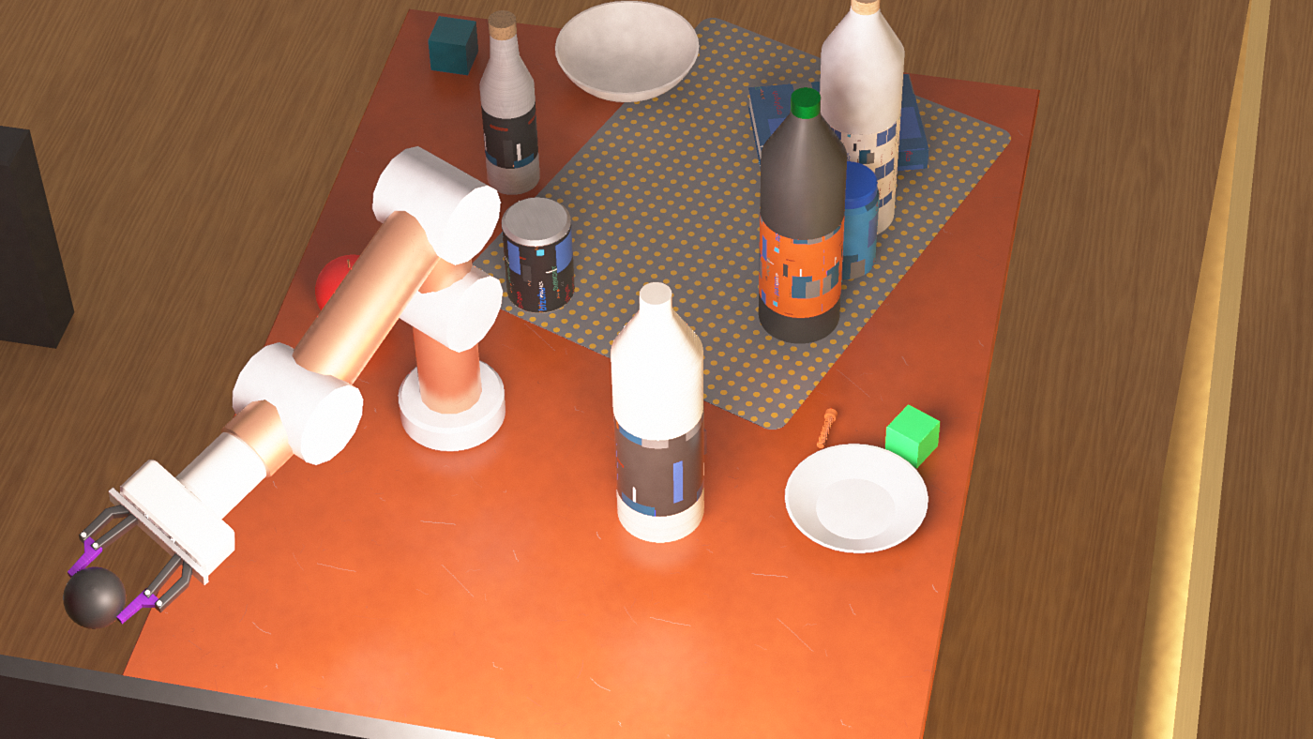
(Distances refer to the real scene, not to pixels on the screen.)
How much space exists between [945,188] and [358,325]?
0.802 metres

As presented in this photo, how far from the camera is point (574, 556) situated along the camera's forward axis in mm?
2739

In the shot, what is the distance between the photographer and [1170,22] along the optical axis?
4.299 m

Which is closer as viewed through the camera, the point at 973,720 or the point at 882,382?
the point at 882,382

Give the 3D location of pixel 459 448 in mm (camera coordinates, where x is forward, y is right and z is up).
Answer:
(2830, -204, -82)

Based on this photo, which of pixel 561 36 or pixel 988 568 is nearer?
pixel 561 36

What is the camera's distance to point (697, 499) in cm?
273.2

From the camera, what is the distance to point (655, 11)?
10.669 feet

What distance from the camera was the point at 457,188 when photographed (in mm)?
2615

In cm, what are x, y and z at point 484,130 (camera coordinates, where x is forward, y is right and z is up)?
(305.3, -19.2, 26.6)

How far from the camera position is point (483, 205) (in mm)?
2640

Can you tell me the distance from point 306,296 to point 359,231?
11.4cm

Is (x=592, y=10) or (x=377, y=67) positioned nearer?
(x=592, y=10)

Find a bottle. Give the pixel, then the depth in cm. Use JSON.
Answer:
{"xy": [802, 224], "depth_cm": 280.3}

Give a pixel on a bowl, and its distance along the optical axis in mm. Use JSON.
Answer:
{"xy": [626, 50], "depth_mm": 3258}

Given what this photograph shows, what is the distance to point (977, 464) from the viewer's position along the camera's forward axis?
12.076 feet

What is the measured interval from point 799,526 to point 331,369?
1.632 ft

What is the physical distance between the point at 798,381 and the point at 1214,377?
1.553 feet

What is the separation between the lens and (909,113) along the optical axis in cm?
313.5
